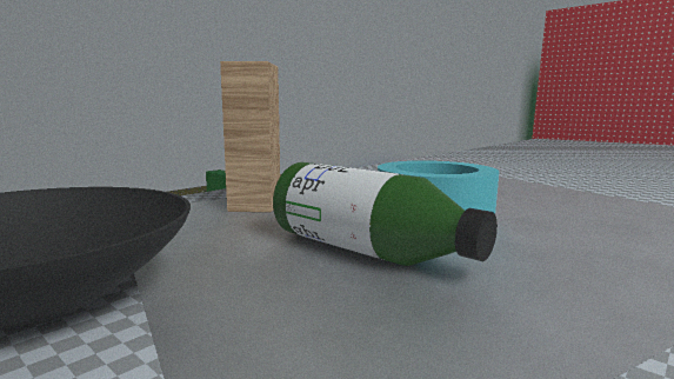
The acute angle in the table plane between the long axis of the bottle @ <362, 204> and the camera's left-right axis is 41 degrees.
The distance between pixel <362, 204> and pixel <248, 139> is 17.8 cm.
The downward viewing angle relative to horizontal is 11 degrees.
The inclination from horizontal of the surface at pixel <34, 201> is 56 degrees.
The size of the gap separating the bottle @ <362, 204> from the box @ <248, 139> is 6.9 cm.
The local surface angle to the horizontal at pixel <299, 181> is 49 degrees.
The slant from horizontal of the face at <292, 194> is 71 degrees.
